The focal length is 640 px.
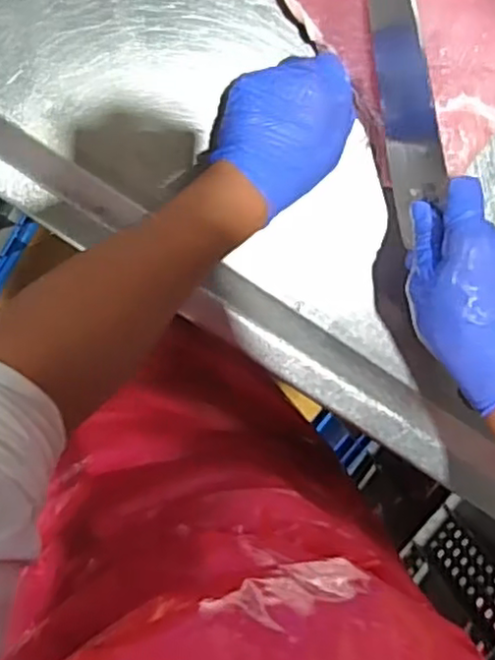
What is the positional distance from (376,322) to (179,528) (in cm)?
23.8

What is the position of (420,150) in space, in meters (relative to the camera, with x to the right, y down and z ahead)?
(0.119, -0.125, 0.452)

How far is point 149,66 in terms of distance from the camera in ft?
1.53

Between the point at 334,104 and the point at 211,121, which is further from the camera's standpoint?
the point at 211,121

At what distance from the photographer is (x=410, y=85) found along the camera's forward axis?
1.413 feet

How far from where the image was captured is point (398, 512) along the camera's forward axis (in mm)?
1050

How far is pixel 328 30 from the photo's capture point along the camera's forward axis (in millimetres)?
455

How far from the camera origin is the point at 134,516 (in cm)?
43.7

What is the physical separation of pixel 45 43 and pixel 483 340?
37.1 centimetres

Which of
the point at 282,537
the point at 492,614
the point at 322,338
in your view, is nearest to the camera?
the point at 282,537

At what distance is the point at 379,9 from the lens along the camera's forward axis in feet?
1.38

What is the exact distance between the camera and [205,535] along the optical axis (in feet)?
1.28

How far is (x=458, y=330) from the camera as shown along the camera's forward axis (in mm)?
431

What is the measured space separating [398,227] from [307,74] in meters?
0.14

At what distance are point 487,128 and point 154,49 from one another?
0.822 ft

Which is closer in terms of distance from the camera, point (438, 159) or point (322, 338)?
point (438, 159)

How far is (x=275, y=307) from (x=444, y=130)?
0.586 ft

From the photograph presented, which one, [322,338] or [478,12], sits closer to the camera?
[478,12]

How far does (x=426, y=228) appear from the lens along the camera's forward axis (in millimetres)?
462

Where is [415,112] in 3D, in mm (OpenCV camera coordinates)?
(113, -148, 438)

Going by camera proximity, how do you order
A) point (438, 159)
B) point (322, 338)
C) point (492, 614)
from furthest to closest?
point (492, 614) → point (322, 338) → point (438, 159)

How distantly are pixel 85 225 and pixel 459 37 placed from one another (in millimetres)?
298

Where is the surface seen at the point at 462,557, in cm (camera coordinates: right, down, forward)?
(26.2, 27.6, 89.2)
